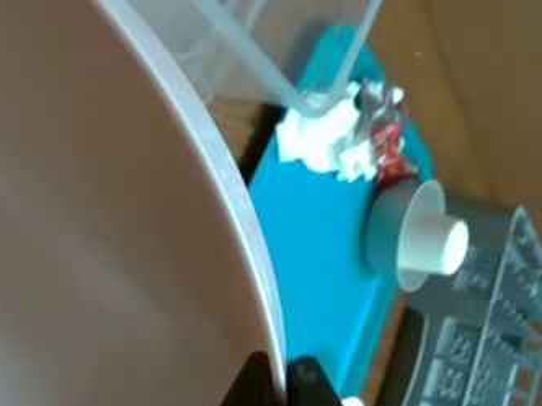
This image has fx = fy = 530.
**Question:** Camera-to-surface at (423, 111) range in mm?
**Answer:** The picture puts the surface at (423, 111) at a depth of 620 mm.

**Question:** How far back from the lens is the surface at (399, 123) in mm?
**Answer:** The camera depth at the surface at (399, 123) is 478 mm.

**Question:** Estimate how far the surface at (492, 52) lies from the surface at (232, 185) in the physical scene. (in mm)
**Answer:** The distance from the surface at (232, 185) to the surface at (492, 52) is 600 mm.

**Question:** Find the distance between the surface at (333, 310) and the surface at (399, 123). (in mm)
**Answer:** The Euclidean distance from the surface at (333, 310) to the surface at (399, 123) measures 197 mm.

**Question:** How far is the surface at (333, 310) from me, looking through this camera in mm?
**Answer:** From where the picture was taken, the surface at (333, 310) is about 535 mm away.

**Question:** Which of the surface at (232, 185) and the surface at (492, 52) is at the front, depth-wise?
**Answer:** Of the surface at (232, 185) and the surface at (492, 52), the one in front from the camera's view is the surface at (232, 185).

**Question:** Tell me: the surface at (351, 235) or the surface at (312, 191), which is nearer the camera?
**Answer:** From the camera's viewpoint, the closer of the surface at (351, 235) and the surface at (312, 191) is the surface at (312, 191).

